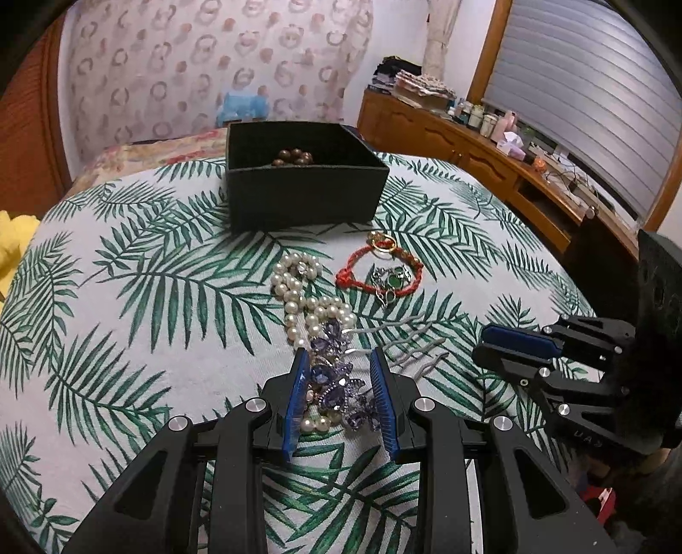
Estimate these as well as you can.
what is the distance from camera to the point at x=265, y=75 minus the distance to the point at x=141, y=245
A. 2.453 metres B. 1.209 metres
B.
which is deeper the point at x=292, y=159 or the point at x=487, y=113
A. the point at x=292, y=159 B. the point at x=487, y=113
B.
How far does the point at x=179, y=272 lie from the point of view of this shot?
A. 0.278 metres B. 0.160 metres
B.
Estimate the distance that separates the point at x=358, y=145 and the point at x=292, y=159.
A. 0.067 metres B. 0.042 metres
A.
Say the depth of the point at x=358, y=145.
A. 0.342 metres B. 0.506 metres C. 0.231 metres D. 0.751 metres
C.
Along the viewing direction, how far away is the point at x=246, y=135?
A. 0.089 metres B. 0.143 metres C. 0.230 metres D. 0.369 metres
C.
